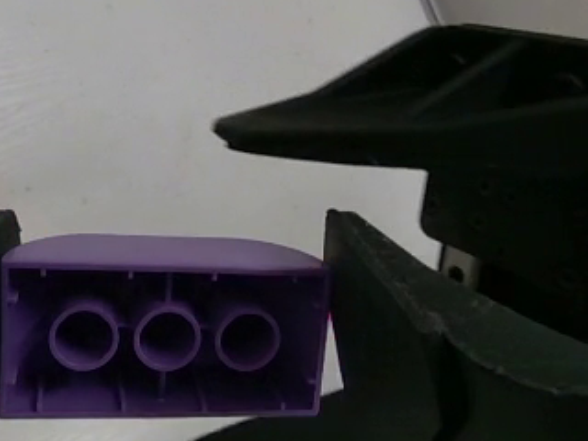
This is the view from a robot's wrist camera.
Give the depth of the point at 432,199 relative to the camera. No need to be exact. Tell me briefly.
Maybe 8 inches.
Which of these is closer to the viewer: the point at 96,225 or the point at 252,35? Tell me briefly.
Should be the point at 96,225.
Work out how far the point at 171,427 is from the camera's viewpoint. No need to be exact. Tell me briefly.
16 inches, roughly.
